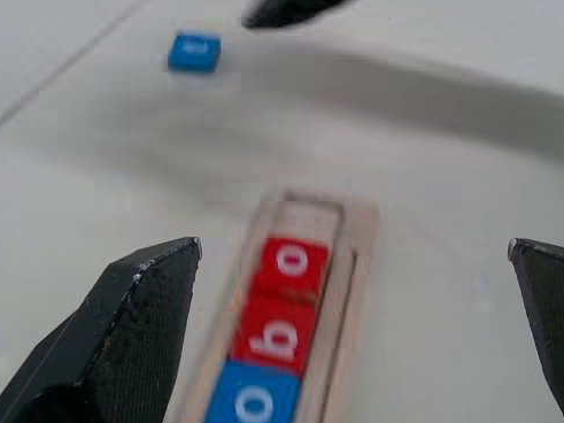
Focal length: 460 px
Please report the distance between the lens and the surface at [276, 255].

8.4 inches.

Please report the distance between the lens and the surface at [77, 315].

2.7 inches.

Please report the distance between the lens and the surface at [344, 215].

9.5 inches.

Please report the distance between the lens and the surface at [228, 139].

10.9 inches.

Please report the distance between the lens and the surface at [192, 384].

7.3 inches.

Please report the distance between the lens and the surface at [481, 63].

12.8 inches.

